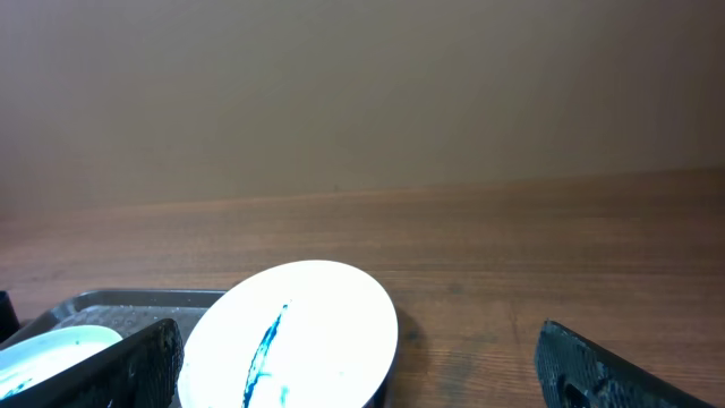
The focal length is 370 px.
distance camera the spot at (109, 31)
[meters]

approximately 0.58 m

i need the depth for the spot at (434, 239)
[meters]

approximately 0.48 m

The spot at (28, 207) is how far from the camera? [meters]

approximately 0.78 m

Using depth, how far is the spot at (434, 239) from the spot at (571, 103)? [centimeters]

approximately 29 cm

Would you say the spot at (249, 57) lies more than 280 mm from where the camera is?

yes

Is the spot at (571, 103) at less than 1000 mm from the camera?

yes

